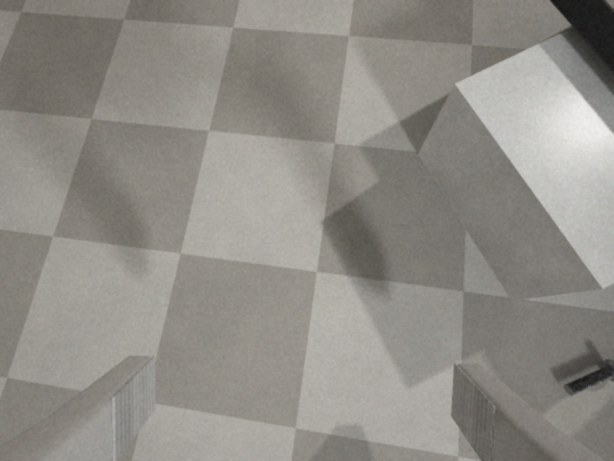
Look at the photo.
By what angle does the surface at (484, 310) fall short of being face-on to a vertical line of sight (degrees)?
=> 0°
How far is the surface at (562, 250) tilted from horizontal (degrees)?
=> 90°
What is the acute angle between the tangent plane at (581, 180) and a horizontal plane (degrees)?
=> 0°
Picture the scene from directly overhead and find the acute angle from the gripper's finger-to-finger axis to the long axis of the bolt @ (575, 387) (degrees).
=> 23°
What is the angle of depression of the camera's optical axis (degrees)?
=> 75°
